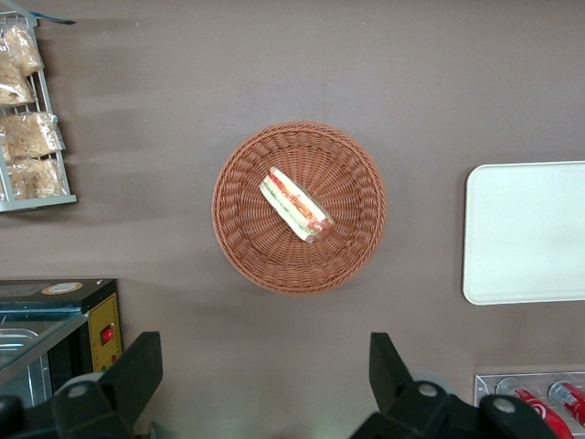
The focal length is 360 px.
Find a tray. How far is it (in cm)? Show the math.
Pixel: (525, 209)
Endpoints: (523, 164), (523, 302)
Apparent size = 302 − 164 = 138 px
Physical size ≈ 25.5 cm
Depth = focal length × physical size ÷ apparent size = 360 × 25.5 ÷ 138 = 66.5 cm
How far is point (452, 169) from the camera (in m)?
0.620
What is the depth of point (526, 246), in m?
0.643
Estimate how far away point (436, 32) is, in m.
0.585
